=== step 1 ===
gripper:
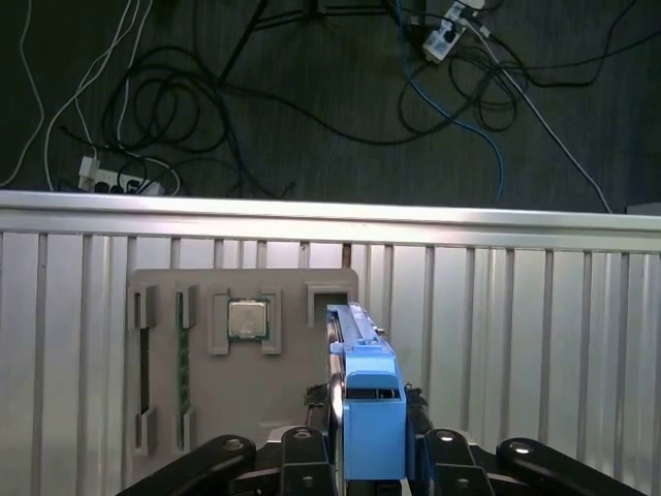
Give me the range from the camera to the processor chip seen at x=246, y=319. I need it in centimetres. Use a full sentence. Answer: From the lens, the processor chip seen at x=246, y=319 is about 36.0 centimetres away.
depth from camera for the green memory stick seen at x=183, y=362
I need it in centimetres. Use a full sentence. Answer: The green memory stick seen at x=183, y=362 has a depth from the camera of 35.5 centimetres.
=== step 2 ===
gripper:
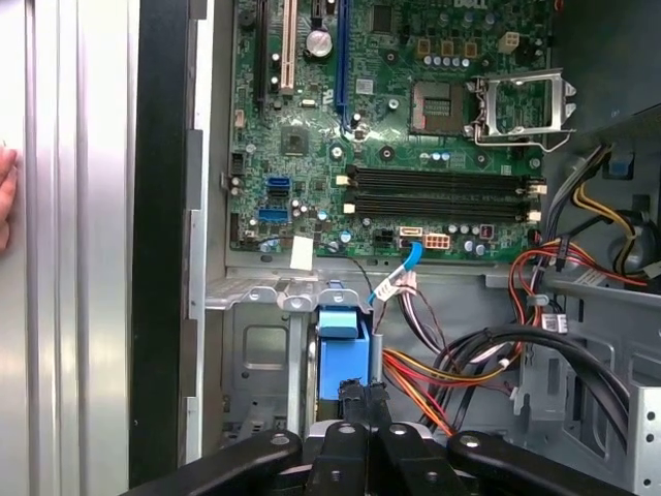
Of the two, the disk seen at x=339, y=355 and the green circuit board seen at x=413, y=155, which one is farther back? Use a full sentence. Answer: In terms of distance to the camera, between the disk seen at x=339, y=355 and the green circuit board seen at x=413, y=155 the larger belongs to the green circuit board.
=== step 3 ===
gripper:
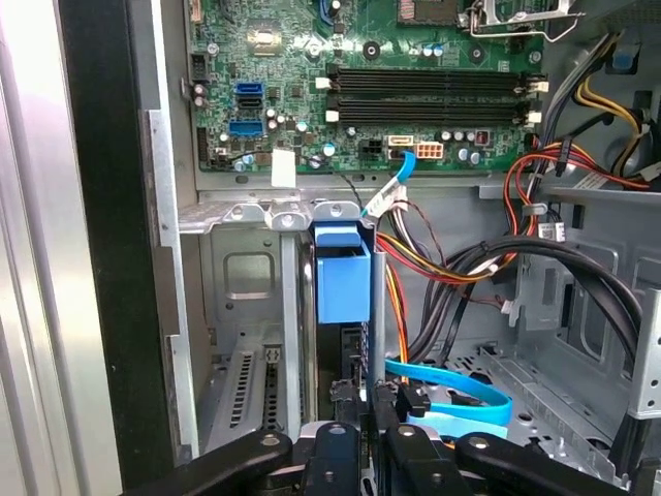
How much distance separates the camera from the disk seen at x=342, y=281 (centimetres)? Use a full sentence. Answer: The camera depth at the disk seen at x=342, y=281 is 16.2 centimetres.
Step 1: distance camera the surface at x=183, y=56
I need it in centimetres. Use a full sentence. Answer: Measured from the camera, the surface at x=183, y=56 is 119.2 centimetres away.
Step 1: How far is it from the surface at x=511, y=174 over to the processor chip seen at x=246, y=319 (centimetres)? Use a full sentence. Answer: From the surface at x=511, y=174 to the processor chip seen at x=246, y=319 it is 112.4 centimetres.
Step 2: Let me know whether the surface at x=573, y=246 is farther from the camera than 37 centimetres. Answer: No
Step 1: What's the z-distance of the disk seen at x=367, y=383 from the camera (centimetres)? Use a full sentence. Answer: From the lens, the disk seen at x=367, y=383 is about 13.3 centimetres away.
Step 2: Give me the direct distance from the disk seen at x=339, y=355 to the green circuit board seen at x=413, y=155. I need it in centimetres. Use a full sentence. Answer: The Euclidean distance from the disk seen at x=339, y=355 to the green circuit board seen at x=413, y=155 measures 19.5 centimetres.
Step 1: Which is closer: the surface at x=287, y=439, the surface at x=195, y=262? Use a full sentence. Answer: Between the surface at x=287, y=439 and the surface at x=195, y=262, the one that comes first in depth is the surface at x=287, y=439.
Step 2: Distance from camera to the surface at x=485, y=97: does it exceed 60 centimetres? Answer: No
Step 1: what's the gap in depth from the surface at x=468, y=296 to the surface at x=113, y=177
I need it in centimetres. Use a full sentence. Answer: Subtracting the depth of the surface at x=468, y=296 from that of the surface at x=113, y=177 gives 77.3 centimetres.
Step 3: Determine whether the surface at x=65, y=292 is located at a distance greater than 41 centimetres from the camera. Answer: No
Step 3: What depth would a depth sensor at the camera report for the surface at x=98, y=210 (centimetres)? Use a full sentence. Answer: Measured from the camera, the surface at x=98, y=210 is 13.0 centimetres away.
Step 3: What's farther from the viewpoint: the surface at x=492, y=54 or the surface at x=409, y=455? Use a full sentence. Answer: Out of the surface at x=492, y=54 and the surface at x=409, y=455, the one further from the camera is the surface at x=492, y=54.
